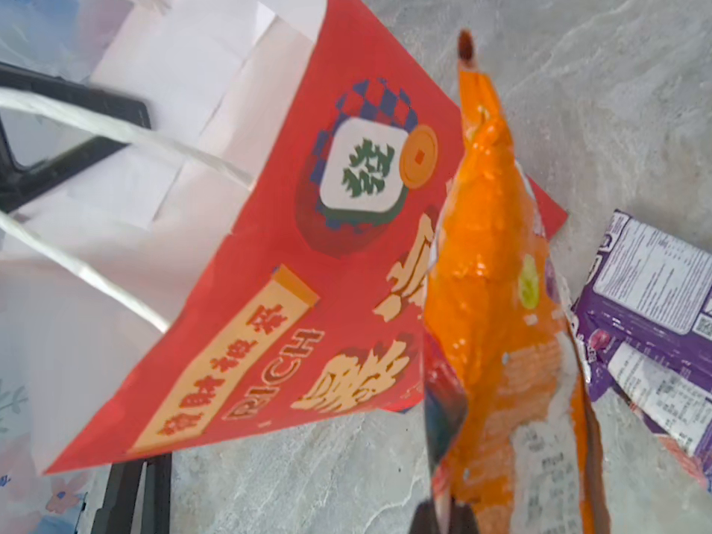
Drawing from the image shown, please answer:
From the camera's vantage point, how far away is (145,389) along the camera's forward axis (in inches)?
7.36

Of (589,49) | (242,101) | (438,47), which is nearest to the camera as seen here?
(242,101)

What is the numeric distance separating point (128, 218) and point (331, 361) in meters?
0.12

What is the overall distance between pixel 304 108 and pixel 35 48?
1.968ft

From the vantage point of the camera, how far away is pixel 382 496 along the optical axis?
41.5 cm

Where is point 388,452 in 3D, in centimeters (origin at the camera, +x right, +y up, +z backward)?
(2.9, -14.2, -42.0)

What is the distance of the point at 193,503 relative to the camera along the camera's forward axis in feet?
1.78

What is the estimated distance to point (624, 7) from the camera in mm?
375

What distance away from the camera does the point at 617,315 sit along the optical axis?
295 millimetres

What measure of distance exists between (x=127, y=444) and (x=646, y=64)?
0.40 metres

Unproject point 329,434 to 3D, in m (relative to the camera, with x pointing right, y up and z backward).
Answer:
(-0.019, -0.137, -0.460)

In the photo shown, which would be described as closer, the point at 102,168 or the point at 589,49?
the point at 102,168

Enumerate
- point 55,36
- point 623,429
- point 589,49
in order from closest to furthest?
point 623,429
point 589,49
point 55,36

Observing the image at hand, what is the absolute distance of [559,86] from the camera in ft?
1.30

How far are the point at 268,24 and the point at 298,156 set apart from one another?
0.10 meters

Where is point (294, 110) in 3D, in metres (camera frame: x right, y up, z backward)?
(-0.019, 0.049, -0.171)

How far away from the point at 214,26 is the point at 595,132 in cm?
28.1

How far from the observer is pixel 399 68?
199mm

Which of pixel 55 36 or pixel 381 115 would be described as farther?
pixel 55 36

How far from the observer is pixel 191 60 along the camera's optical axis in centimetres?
25.9

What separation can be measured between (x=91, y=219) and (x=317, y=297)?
0.437 feet

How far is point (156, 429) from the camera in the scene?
0.674 ft
